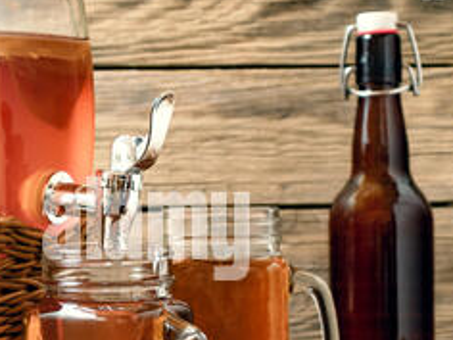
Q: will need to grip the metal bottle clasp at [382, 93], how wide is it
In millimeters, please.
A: 55 millimeters
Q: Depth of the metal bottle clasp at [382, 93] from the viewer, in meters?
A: 1.056 meters
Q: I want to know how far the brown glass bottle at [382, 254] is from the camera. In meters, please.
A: 1.049 meters
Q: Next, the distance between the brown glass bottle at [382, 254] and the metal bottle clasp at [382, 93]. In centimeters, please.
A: 10.6 centimeters
